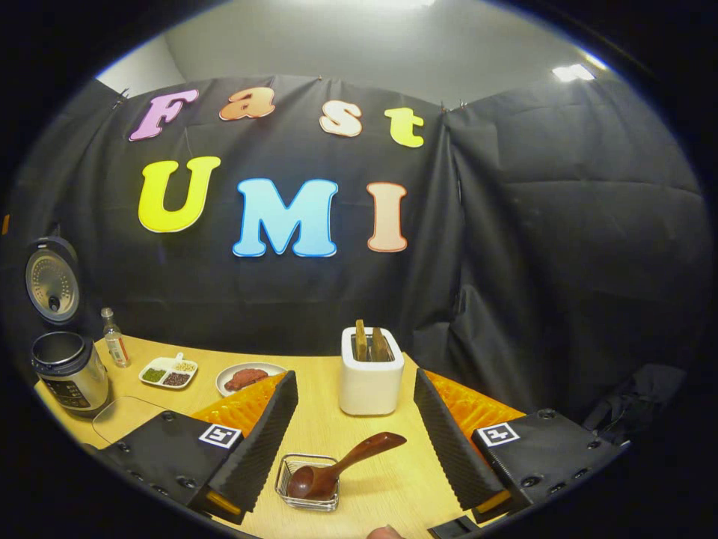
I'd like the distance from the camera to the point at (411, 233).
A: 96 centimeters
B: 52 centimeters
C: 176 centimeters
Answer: A
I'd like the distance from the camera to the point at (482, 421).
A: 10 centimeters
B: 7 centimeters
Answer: B
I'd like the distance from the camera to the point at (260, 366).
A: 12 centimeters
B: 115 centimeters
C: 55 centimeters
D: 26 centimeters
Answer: C
